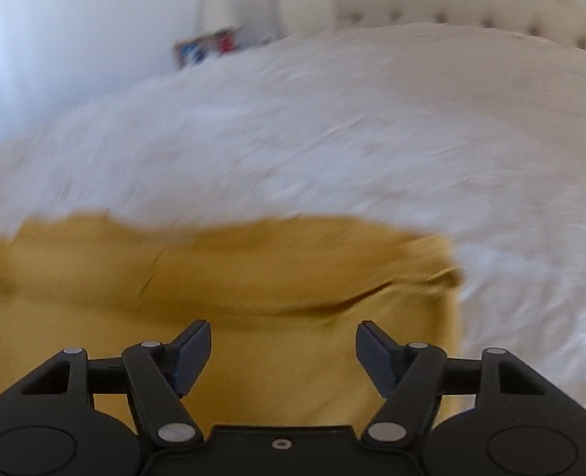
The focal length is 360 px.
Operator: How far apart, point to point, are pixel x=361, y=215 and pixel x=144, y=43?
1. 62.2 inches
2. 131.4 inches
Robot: 1
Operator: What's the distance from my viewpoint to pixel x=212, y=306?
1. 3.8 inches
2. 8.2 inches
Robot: 2
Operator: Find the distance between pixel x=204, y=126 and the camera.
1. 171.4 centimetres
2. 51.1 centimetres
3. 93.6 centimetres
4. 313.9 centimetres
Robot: 2
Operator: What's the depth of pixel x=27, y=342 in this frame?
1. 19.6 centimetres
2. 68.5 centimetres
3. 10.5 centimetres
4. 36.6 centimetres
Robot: 1
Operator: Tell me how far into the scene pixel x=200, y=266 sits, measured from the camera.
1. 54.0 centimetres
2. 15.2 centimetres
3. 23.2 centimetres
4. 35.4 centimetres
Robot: 3
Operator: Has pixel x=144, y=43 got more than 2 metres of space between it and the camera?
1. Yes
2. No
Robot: 2
